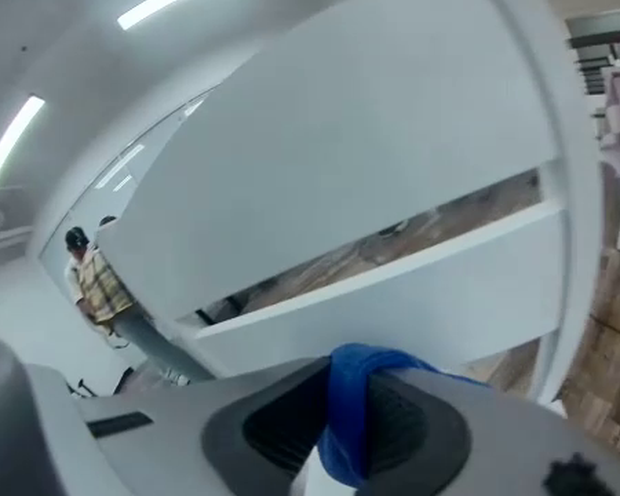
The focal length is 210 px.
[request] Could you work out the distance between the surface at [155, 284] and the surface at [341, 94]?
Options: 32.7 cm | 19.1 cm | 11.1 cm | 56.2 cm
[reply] 19.1 cm
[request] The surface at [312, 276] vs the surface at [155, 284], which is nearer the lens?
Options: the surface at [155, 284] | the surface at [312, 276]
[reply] the surface at [155, 284]
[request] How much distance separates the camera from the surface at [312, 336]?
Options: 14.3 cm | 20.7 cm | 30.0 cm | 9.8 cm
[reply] 14.3 cm
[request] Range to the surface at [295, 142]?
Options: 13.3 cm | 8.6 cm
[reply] 8.6 cm
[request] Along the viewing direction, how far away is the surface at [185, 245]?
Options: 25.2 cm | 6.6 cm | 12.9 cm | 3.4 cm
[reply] 12.9 cm
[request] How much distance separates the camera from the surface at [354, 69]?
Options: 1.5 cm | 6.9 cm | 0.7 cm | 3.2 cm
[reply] 6.9 cm
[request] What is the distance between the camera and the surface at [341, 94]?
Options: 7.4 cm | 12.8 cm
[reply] 7.4 cm
